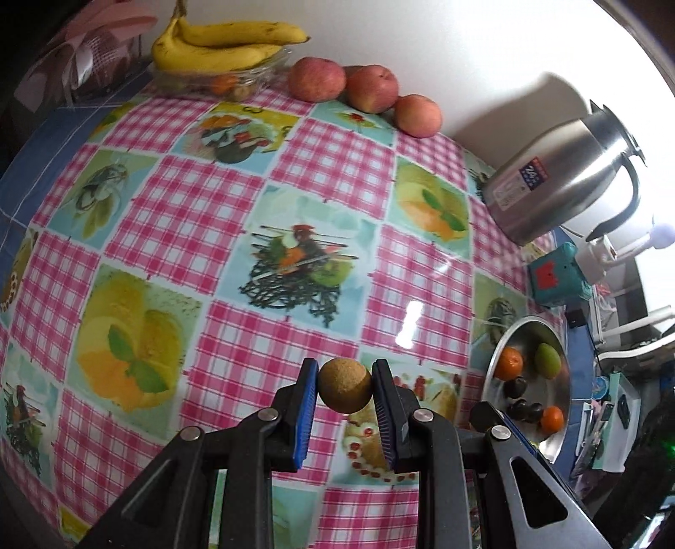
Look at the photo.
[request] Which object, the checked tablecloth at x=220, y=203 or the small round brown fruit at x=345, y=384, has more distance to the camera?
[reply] The checked tablecloth.
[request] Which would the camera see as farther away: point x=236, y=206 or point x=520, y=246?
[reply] Point x=520, y=246.
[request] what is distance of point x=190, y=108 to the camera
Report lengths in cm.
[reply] 22.0 cm.
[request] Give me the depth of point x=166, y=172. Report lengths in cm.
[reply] 19.4 cm.
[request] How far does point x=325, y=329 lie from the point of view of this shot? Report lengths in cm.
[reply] 20.5 cm.
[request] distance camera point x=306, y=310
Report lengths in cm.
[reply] 20.5 cm.
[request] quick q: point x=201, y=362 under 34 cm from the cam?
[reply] Yes.
